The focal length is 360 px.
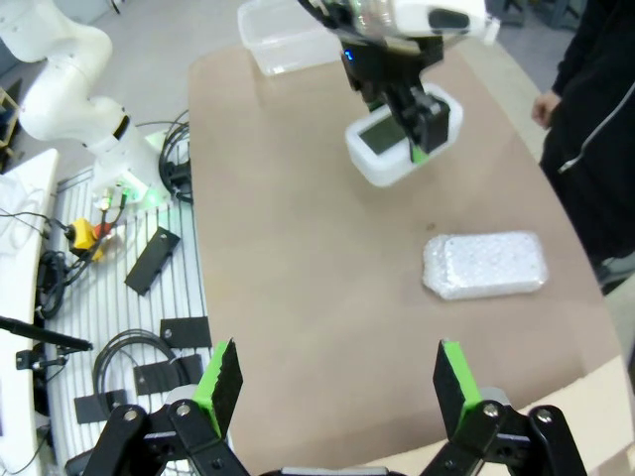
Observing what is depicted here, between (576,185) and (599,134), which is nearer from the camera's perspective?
(599,134)

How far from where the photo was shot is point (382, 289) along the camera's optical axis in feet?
1.629

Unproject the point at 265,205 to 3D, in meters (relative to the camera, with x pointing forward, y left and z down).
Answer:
(0.575, 0.085, -0.066)

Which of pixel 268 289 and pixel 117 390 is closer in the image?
pixel 268 289

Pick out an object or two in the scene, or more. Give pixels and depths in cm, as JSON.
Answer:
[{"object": "held clock", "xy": [398, 148], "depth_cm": 37.0}, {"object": "wrapped clock", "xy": [483, 265], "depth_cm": 43.6}]

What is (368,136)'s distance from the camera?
38.1cm

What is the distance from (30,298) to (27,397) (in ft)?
0.785

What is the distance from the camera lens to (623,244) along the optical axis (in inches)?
19.82

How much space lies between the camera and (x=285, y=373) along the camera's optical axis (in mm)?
468

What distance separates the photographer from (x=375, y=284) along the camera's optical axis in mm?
501

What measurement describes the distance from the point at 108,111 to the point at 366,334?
63.6 centimetres

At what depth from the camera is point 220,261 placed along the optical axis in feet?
1.796

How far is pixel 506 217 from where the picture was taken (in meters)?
0.512

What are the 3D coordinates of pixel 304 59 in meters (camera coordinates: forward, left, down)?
(0.667, 0.028, -0.380)

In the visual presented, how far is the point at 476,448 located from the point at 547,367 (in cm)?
46.3

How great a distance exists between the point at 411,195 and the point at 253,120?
1.091 ft

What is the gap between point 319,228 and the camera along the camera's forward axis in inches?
21.49

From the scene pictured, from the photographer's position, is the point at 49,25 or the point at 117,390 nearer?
the point at 49,25
